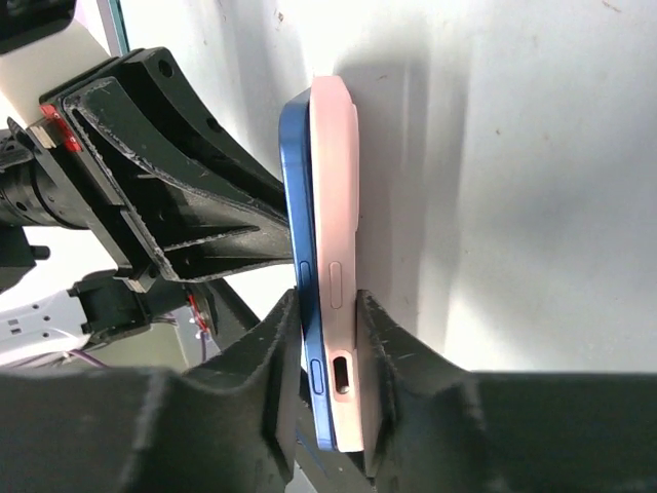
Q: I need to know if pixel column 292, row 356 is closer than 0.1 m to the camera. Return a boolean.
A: True
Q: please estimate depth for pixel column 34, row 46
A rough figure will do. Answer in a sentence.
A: From the look of it, pixel column 34, row 46 is 0.17 m from the camera.
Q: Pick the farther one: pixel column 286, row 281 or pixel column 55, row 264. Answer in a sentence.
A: Of pixel column 286, row 281 and pixel column 55, row 264, the more distant from the viewpoint is pixel column 55, row 264.
